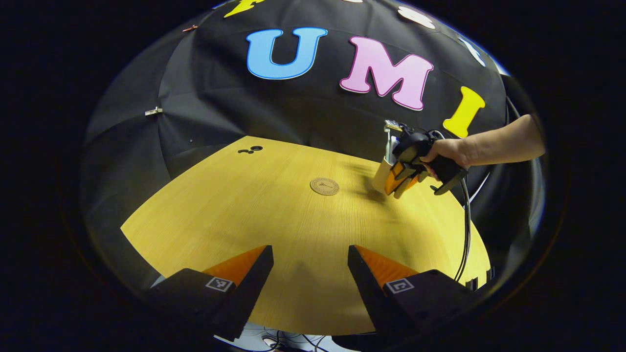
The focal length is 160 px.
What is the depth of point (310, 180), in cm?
48.9
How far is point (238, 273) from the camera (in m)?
0.090
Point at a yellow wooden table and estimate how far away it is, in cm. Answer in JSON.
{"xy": [274, 229], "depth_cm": 30.3}
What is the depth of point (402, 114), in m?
0.521
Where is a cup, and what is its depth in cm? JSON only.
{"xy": [381, 175], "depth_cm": 43.2}
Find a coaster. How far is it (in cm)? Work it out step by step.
Location: (324, 186)
Endpoints: (310, 186), (339, 186)
Apparent size = 339 - 310 = 29 px
True size ≈ 9.1 cm
Depth = focal length · true size / apparent size = 160 · 9.1 / 29 = 50.2 cm
